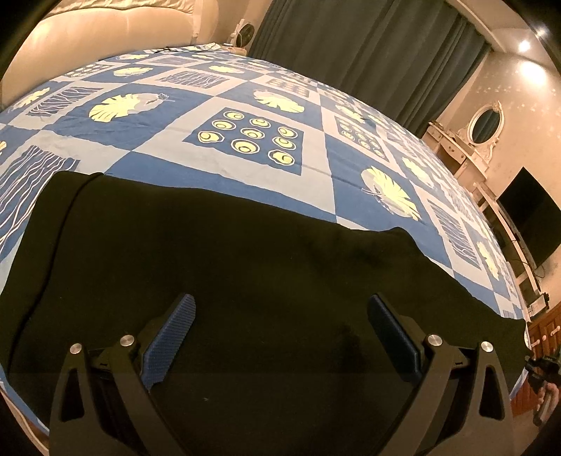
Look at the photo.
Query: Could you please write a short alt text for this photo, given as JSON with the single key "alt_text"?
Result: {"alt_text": "A dark piece of fabric lies on a bed with a blue and white patterned cover, with gripper fingers in the foreground."}
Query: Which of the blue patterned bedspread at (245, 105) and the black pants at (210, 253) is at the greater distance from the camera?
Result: I think the blue patterned bedspread.
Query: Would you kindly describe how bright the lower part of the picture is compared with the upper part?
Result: Darker than the upper part
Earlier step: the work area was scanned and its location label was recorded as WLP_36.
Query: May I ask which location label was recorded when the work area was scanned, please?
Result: WLP_36
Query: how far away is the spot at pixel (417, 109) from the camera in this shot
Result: 220.9cm, roughly.
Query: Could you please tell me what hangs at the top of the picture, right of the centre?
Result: It is a grey curtain.
